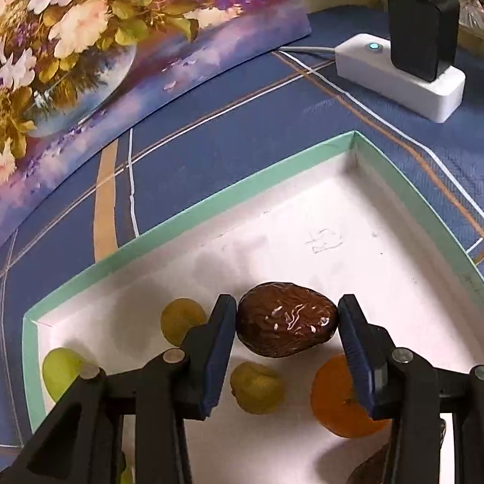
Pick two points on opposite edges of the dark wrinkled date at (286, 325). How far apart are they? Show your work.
Physical size ~ 3.2 cm
Edges: (286, 282), (286, 356)
Size in pixels = 356 - 282 = 74 px
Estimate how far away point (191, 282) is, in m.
0.168
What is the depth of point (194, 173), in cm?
21.4
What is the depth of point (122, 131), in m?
0.286
